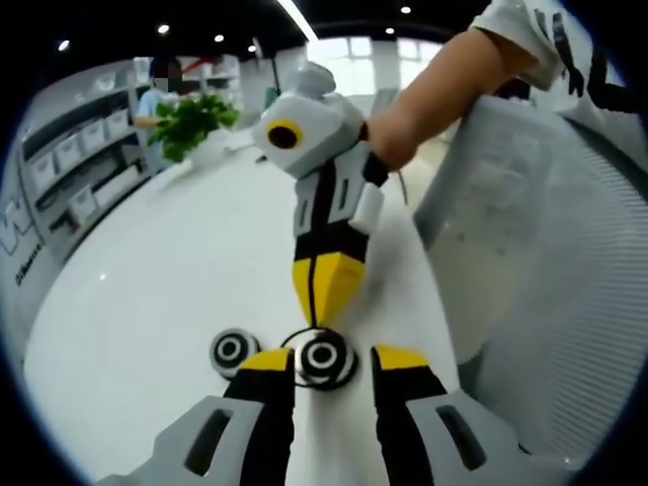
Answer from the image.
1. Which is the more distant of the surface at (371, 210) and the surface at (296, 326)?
the surface at (296, 326)
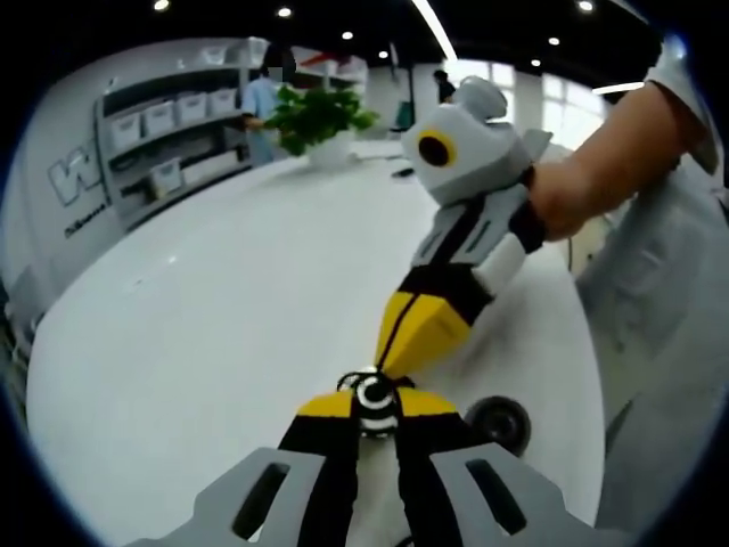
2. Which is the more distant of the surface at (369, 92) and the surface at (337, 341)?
the surface at (369, 92)
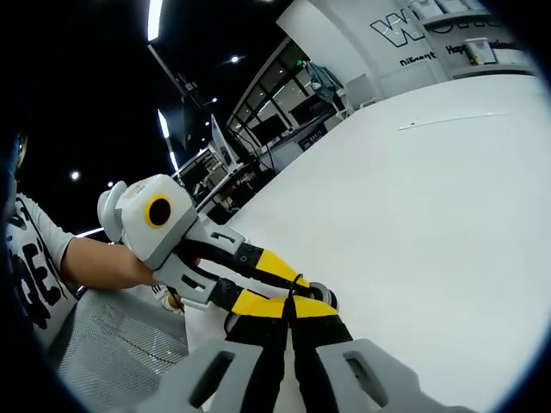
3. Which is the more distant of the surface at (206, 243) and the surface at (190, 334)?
the surface at (190, 334)
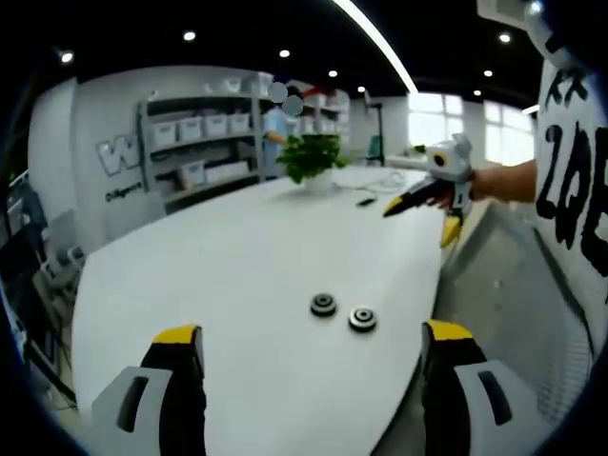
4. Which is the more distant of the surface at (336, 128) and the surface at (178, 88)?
the surface at (336, 128)
